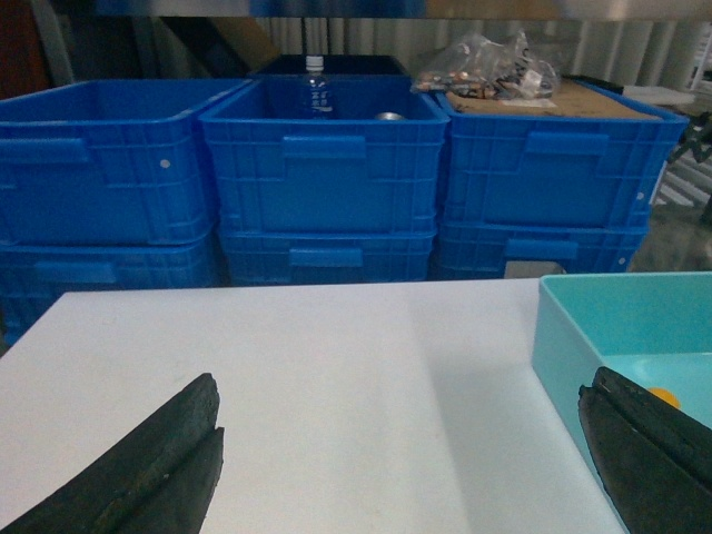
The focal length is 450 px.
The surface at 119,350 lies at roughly 19.2 inches from the camera.
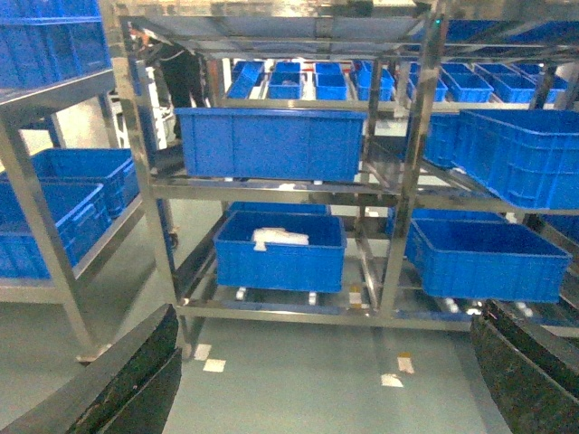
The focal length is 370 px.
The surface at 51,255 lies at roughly 37.7 inches from the camera.
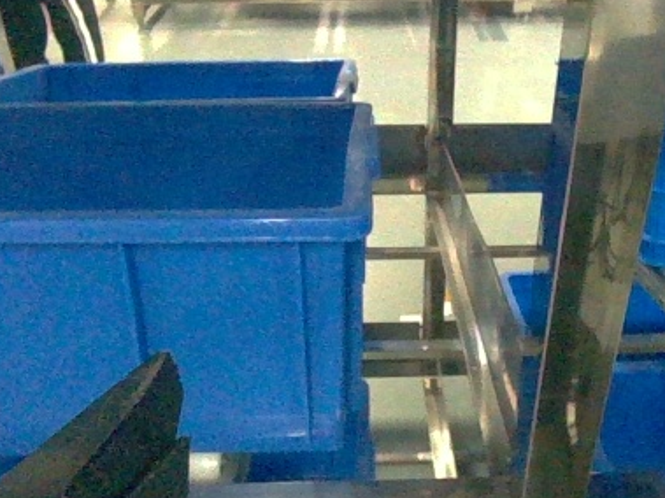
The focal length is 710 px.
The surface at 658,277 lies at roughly 28.3 inches from the camera.
